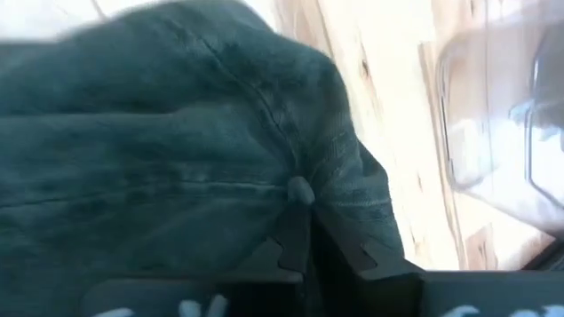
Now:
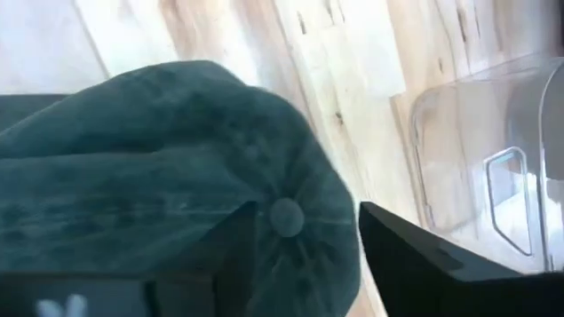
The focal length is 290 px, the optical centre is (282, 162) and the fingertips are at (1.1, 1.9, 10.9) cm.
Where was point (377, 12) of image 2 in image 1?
out of view
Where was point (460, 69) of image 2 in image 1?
[491, 10]
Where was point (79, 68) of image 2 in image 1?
[67, 10]
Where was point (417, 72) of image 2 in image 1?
[447, 15]
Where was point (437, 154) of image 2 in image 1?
[462, 107]
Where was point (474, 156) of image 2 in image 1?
[498, 109]
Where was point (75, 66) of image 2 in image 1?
[66, 7]
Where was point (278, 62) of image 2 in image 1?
[301, 7]
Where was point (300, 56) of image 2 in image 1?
[325, 1]
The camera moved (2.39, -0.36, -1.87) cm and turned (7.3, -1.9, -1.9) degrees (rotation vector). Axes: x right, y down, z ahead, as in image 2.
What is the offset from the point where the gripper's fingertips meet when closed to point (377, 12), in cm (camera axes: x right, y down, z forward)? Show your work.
Match in image 1: out of view, so can't triangulate
Depth ≈ 23.9 cm
Right of the camera ≈ 7.9 cm
Down from the camera ≈ -12.5 cm
From the fingertips = (right, down, depth) − fingertips = (7.9, -12.5, 23.9) − (1.1, 1.9, 10.9) = (6.8, -14.4, 13.0) cm
Would the fingertips close on that exact spot? no
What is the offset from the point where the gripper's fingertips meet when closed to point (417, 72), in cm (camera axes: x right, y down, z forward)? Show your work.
Match in image 1: (447, 15)
Lens distortion: small
With the camera's turn undone = (447, 15) rotated by (-7.3, 1.9, 1.9) degrees = (455, 62)
Disparity in x = 455 − 417 = 38 px
Pixels from centre = 455 − 282 = 173 px
Depth = (focal length × move right − pixels from centre × move ahead) ÷ disparity = (290 × 2.39 − 173 × (-1.87)) ÷ 38 = (693.1 − (-323.51)) ÷ 38 = 1016.61 ÷ 38 = 26.8 cm
Right of the camera = (x − centre x) × depth ÷ focal length = (417 − 282) × 26.8 ÷ 290 = 12.5 cm
Down from the camera = (y − centre y) × depth ÷ focal length = (72 − 162) × 26.8 ÷ 290 = -8.3 cm
From the fingertips = (right, down, depth) − fingertips = (12.5, -8.3, 26.8) − (1.1, 1.9, 10.9) = (11.4, -10.2, 15.9) cm
Would the fingertips close on that exact spot? no
